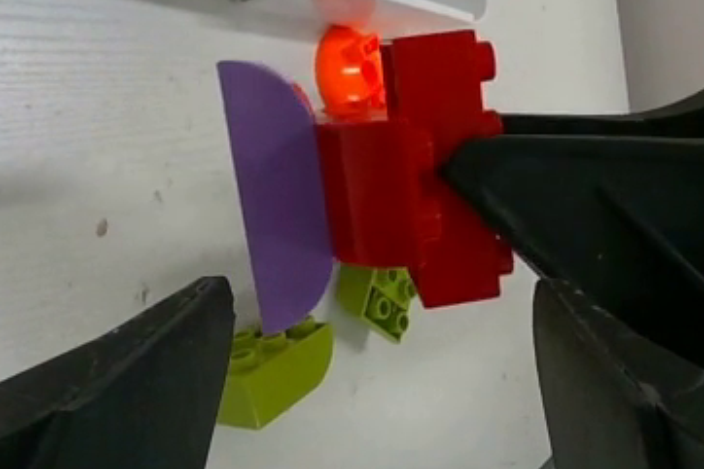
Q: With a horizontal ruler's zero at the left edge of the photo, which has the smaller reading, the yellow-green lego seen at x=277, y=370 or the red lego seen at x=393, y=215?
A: The yellow-green lego
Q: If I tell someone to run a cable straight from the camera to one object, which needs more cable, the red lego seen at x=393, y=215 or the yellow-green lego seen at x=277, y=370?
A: The yellow-green lego
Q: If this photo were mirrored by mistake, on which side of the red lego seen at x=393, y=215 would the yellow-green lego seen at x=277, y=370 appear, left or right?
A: Right
